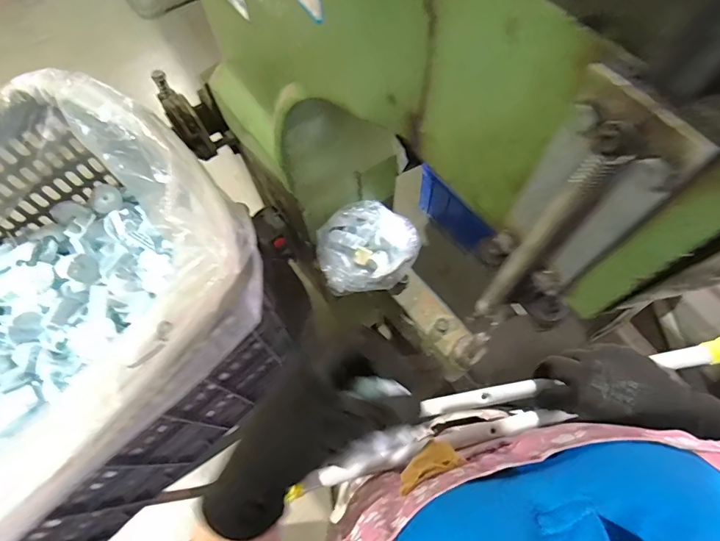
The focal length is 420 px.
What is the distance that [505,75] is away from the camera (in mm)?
164

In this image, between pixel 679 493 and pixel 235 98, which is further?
pixel 235 98

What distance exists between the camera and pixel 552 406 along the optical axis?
15.44 inches

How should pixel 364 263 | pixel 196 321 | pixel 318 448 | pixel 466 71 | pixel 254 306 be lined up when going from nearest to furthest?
pixel 466 71, pixel 318 448, pixel 196 321, pixel 254 306, pixel 364 263

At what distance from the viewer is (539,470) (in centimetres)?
22.6

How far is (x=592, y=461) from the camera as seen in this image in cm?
22.0

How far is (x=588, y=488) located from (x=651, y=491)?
28 millimetres

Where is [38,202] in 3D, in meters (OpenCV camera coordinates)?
(-0.490, -0.104, 0.637)

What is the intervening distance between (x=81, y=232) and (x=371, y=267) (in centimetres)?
43.6

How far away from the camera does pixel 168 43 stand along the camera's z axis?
7.546ft

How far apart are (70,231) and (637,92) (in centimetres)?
71.9

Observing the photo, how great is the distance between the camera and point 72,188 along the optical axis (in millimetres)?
660

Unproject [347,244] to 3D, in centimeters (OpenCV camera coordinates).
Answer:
(-1.7, -3.6, 58.1)

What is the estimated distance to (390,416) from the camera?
0.25 metres

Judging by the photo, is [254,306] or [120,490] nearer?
[254,306]

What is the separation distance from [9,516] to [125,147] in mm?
374

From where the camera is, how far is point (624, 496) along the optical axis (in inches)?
7.91

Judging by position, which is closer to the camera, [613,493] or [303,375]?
[613,493]

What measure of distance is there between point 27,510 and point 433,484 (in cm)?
32.3

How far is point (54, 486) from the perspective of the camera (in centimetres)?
33.3

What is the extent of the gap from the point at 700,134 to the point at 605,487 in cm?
17.3

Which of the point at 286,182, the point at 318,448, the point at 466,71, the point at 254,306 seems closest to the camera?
the point at 466,71

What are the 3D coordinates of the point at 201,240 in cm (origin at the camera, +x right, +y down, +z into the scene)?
(-14.4, -2.7, 38.0)
